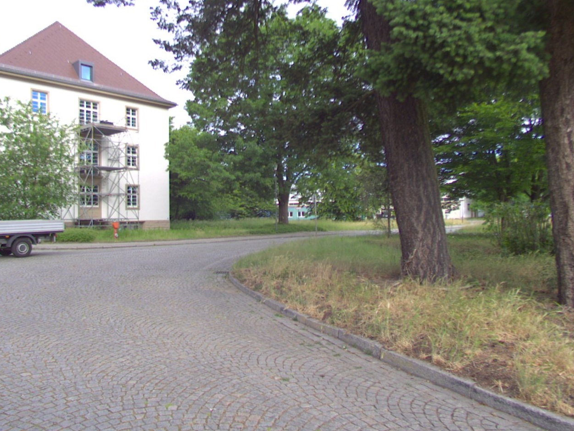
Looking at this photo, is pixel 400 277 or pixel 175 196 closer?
pixel 400 277

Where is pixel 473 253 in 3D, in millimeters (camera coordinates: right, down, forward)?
(3229, 637, 8623)

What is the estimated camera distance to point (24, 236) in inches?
620

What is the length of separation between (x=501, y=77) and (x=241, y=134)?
32628 millimetres

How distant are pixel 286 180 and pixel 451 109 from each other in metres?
32.8

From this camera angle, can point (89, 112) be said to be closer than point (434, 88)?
No

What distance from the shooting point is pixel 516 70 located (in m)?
5.14

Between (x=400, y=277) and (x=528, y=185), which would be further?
(x=528, y=185)

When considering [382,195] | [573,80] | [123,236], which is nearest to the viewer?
[573,80]

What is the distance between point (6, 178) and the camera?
1016 inches

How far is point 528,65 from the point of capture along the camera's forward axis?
4.90 metres

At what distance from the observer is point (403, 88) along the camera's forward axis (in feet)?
19.6

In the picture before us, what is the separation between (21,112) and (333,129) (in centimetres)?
3208

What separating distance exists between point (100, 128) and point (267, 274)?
28.5 metres

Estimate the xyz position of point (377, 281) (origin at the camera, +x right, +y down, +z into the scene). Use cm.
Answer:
(136, 98, 731)

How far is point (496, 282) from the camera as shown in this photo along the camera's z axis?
7001 mm

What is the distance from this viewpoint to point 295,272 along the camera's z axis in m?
9.10

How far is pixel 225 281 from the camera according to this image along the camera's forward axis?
11.2m

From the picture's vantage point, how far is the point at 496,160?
23354 mm

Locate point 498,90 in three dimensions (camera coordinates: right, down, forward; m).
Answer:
(2.69, -1.57, 6.30)

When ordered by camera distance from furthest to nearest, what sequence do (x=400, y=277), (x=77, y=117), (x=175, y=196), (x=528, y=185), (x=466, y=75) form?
1. (x=175, y=196)
2. (x=77, y=117)
3. (x=528, y=185)
4. (x=400, y=277)
5. (x=466, y=75)

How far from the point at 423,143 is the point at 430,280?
75.6 inches

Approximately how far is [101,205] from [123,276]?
28077mm
